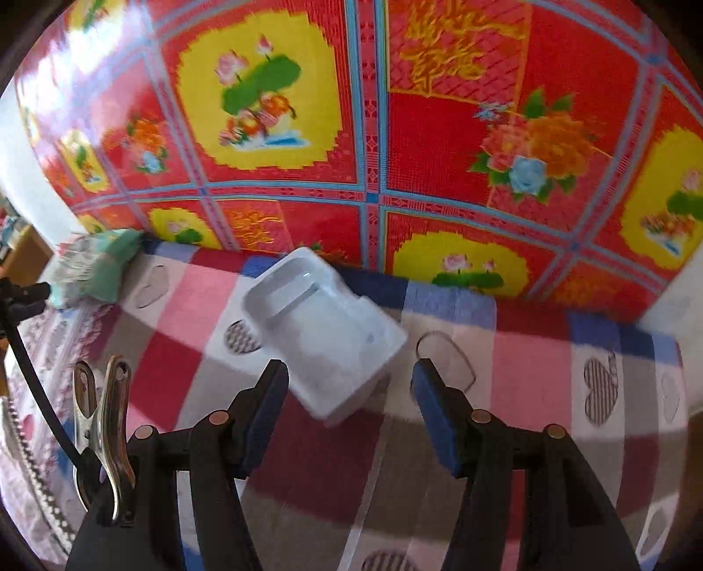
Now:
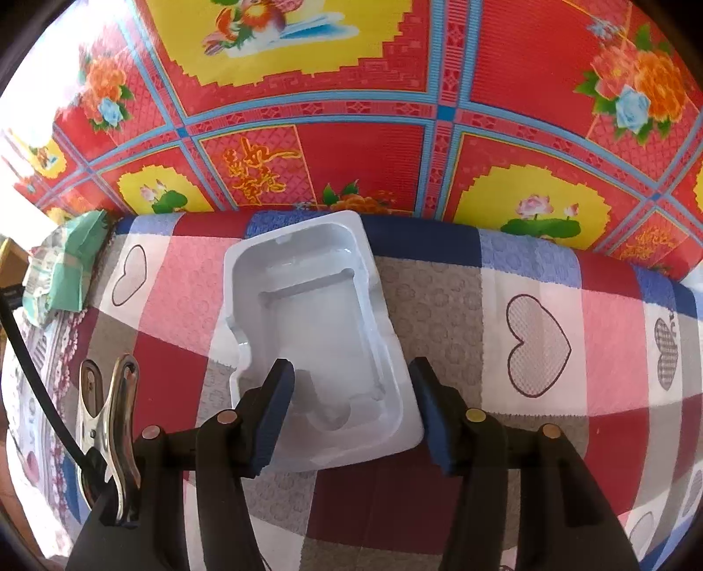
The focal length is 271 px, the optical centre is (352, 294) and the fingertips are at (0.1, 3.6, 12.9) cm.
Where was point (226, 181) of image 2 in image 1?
[232, 230]
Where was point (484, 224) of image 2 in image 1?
[419, 276]
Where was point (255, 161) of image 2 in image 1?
[252, 220]
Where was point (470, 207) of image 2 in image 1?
[404, 262]
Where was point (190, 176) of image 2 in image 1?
[206, 222]
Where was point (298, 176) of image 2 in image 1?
[280, 234]
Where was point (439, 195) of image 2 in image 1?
[378, 254]
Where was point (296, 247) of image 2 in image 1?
[283, 280]
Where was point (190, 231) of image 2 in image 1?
[203, 261]
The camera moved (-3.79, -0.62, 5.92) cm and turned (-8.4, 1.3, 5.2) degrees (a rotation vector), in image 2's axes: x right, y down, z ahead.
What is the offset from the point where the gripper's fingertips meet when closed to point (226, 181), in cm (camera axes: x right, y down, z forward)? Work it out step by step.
Match in image 1: (232, 230)
Lens distortion: too large to triangulate
Estimated depth ~ 15.2 cm
Right of the camera ~ -8.2 cm
Down from the camera ~ -7.4 cm
From the fingertips = (right, down, depth) - fingertips = (-8.2, -7.4, 15.2) - (0.1, 3.6, 12.9) = (-8.3, -11.0, 2.3) cm
If I closed now, would that point be between the fingertips? no
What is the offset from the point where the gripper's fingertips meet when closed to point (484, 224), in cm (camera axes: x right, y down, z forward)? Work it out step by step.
Match in image 1: (419, 276)
Lens distortion: too large to triangulate
Estimated depth ~ 15.0 cm
Right of the camera ~ 8.2 cm
Down from the camera ~ -4.4 cm
From the fingertips = (right, down, depth) - fingertips = (8.2, -4.4, 15.0) - (0.1, 3.6, 12.9) = (8.1, -8.0, 2.1) cm
If I closed now, would that point be between the fingertips? no
